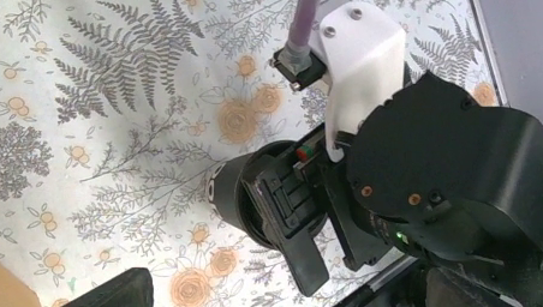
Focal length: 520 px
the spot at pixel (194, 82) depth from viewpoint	50.9 cm
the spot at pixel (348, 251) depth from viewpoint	31.1 cm
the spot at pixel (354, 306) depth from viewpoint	58.9 cm
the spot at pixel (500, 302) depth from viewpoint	10.6 cm
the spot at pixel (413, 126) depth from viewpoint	19.2 cm
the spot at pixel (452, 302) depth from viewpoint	12.1 cm
